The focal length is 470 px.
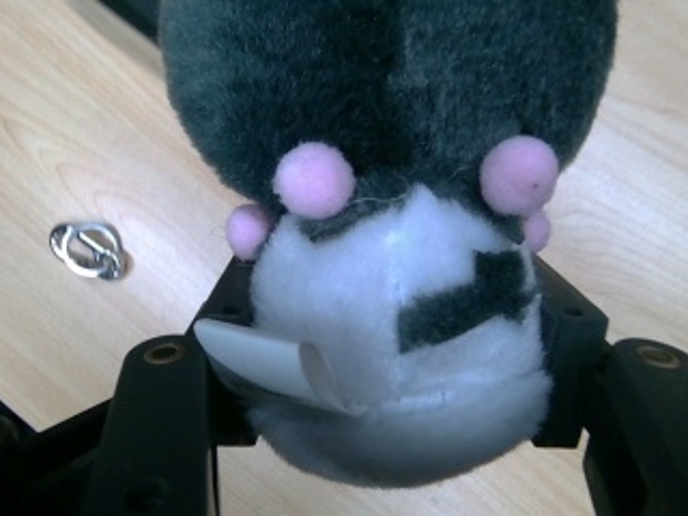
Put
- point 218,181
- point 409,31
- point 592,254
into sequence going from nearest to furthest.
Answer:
point 409,31, point 592,254, point 218,181

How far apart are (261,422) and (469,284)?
41 mm

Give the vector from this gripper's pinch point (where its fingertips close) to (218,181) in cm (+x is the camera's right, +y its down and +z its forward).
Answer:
(-8.0, -5.0, 15.6)

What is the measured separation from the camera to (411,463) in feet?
0.23

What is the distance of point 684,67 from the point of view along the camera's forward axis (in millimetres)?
242

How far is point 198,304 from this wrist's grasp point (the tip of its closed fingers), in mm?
183

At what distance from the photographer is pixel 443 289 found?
0.07m

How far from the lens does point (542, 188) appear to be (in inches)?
2.63

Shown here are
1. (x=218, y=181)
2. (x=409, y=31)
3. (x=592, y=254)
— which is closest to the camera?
(x=409, y=31)

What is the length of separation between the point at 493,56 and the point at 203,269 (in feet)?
0.76

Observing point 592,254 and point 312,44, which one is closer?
point 312,44

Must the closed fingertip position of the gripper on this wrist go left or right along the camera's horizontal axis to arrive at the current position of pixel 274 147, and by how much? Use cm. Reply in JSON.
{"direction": "left", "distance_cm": 1.9}

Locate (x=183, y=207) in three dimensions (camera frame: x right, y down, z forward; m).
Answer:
(-0.093, -0.029, 0.271)

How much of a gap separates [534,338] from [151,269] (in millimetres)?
243

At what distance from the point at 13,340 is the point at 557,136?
0.32m

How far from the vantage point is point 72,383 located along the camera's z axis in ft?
0.91

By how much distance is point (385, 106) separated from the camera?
0.07 m

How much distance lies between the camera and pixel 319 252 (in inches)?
2.83

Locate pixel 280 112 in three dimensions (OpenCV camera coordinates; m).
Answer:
(-0.009, -0.021, 0.068)

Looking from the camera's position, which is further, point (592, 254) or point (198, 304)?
point (198, 304)

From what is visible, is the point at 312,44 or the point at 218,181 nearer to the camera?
the point at 312,44

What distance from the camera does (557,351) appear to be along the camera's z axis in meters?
0.08

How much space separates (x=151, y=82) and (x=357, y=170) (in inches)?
9.84

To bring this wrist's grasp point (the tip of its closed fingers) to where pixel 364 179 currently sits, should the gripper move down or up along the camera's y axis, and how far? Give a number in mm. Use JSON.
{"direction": "up", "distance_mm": 18}

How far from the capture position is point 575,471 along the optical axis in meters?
0.25

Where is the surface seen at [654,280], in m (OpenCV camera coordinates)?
(0.163, 0.012, 0.244)
